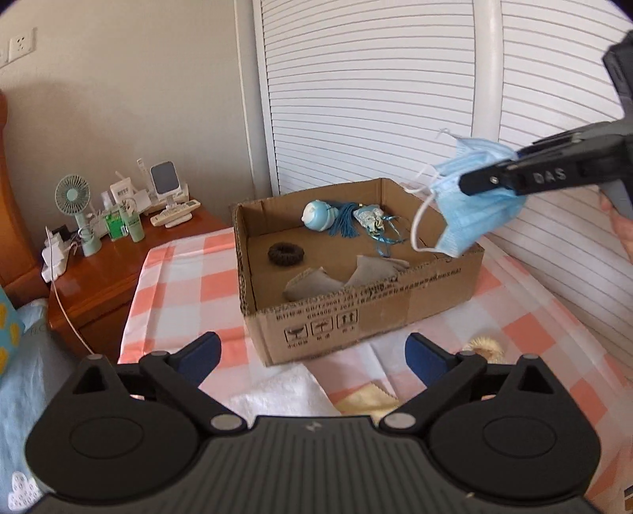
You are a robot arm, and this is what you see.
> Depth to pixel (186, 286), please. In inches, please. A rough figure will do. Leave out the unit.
15
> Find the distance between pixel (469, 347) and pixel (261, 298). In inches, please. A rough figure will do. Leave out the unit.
9
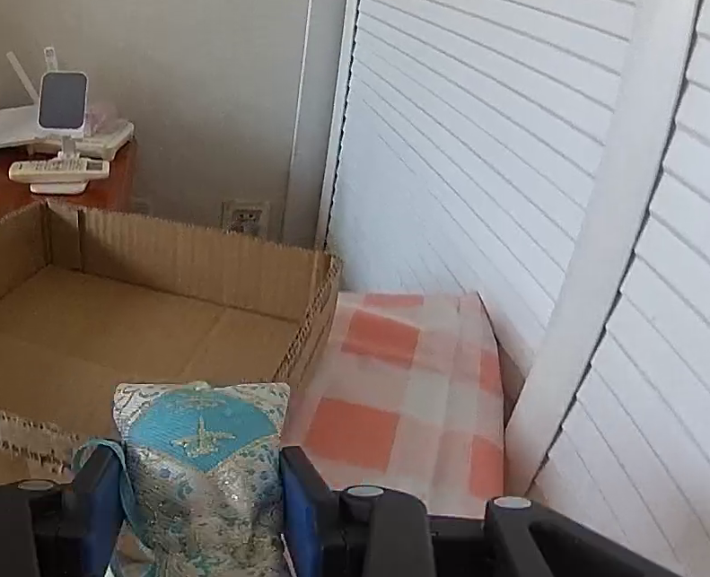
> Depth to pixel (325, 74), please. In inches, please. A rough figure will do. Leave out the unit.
41
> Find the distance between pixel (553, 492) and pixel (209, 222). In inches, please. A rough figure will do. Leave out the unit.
35
